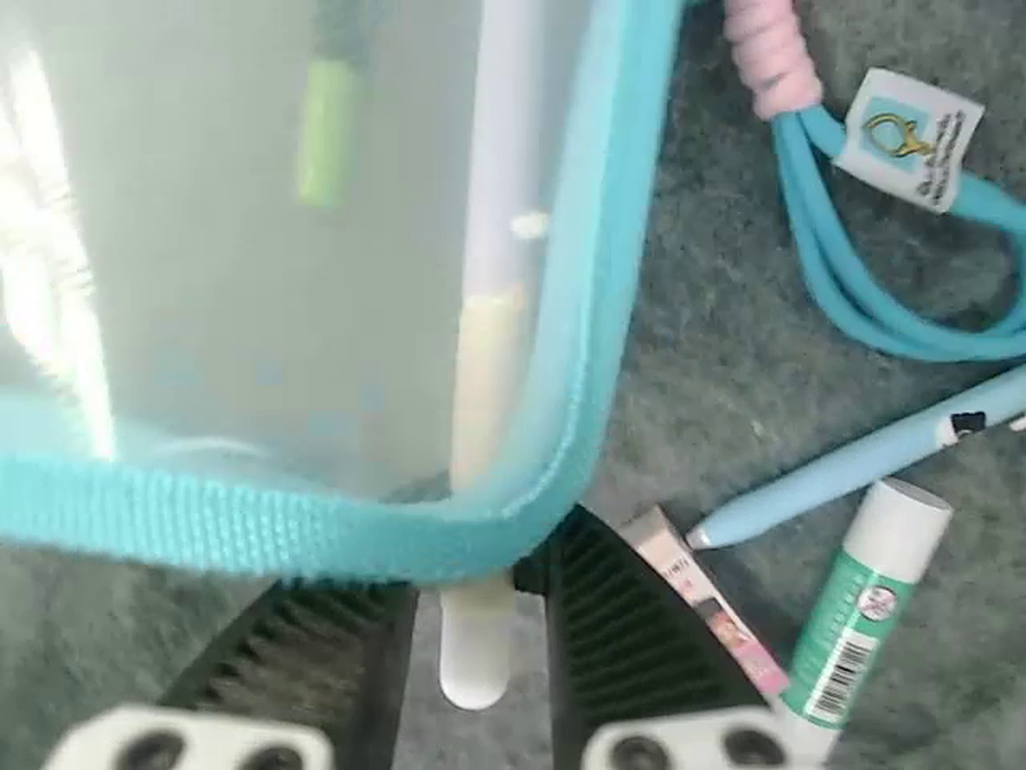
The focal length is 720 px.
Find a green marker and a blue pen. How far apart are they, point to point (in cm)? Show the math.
Green marker: pixel (327, 129), depth ≈ 18.1 cm
Blue pen: pixel (868, 464), depth ≈ 19.9 cm
Difference in the image plane ≈ 16.7 cm
Depth difference = 19.9 - 18.1 = 1.8 cm
Distance = sqrt(difference in the image plane^2 + depth difference^2) = sqrt(16.7^2 + 1.8^2) = 16.8 cm
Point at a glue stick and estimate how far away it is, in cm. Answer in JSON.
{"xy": [868, 602], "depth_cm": 19.9}
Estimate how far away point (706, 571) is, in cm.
20.5
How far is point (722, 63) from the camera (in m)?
0.196
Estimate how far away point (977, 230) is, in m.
0.200
